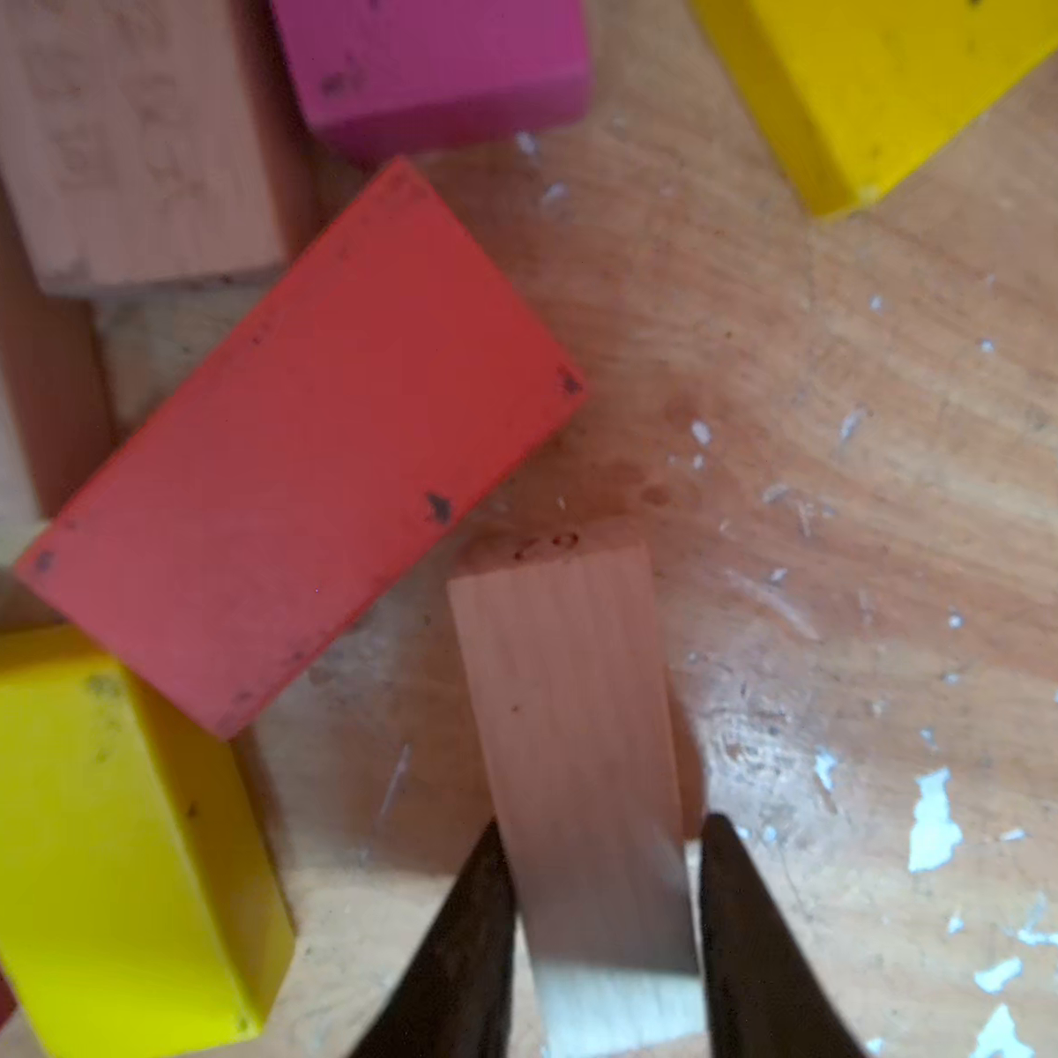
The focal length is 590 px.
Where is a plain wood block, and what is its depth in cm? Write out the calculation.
Location: (553, 600)
Endpoints: (495, 806), (674, 776)
Apparent size = sqrt((674 - 495)^2 + (806 - 776)^2) = 181 px
Real size: about 2.4 cm
Depth = focal length * real size / apparent size = 590 * 2.4 / 181 = 7.8 cm
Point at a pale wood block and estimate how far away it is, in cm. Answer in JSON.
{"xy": [135, 97], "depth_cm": 5.6}
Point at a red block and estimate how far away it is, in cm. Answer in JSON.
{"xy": [394, 380], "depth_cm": 6.4}
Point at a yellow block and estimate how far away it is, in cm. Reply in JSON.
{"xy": [82, 795], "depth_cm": 7.4}
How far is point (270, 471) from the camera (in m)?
0.066
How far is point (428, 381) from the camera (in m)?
0.065
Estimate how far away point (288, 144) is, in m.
0.064
